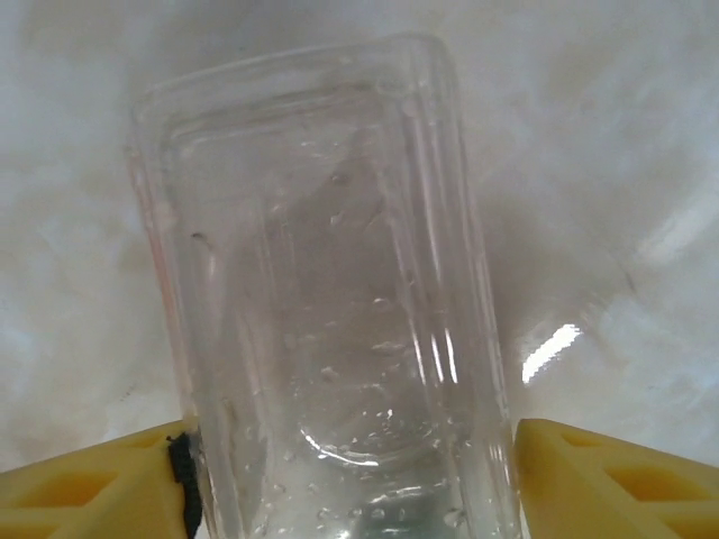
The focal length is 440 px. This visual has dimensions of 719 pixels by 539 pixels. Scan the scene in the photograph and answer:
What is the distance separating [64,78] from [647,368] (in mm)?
182

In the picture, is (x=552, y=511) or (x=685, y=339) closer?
(x=552, y=511)

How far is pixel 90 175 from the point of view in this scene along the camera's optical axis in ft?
0.41

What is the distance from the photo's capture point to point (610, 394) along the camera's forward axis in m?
0.12

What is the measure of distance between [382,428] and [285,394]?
0.090ft

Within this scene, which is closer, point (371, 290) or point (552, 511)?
point (552, 511)

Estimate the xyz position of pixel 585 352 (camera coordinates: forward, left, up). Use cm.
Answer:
(12.1, -6.2, -2.1)

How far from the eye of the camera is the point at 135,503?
0.214 ft

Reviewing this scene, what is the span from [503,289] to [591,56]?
64mm

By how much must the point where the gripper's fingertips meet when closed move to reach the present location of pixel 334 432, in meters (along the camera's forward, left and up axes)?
(0.025, 0.007, -0.007)

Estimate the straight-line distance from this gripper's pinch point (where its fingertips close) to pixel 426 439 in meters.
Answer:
0.03

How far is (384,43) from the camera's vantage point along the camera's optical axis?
117 millimetres

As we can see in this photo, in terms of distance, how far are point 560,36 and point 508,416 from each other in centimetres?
10.1

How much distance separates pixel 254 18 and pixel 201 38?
0.02 m

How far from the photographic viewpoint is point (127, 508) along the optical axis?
0.206 ft

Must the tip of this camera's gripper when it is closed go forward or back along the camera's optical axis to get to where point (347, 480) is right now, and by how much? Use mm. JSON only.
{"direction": "forward", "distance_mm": 25}

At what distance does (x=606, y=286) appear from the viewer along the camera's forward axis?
0.389ft

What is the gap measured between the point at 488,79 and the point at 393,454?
103 millimetres

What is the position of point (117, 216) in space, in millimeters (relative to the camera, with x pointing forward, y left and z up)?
(127, 70, 17)

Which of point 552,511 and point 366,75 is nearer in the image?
point 552,511

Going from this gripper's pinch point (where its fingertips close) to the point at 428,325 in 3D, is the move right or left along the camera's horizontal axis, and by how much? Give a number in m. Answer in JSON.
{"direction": "right", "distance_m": 0.018}

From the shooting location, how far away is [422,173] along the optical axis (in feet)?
0.39

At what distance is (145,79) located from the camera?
0.402 feet

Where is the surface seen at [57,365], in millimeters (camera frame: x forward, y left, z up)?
(133, 92, -28)

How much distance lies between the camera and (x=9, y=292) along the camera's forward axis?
0.433ft
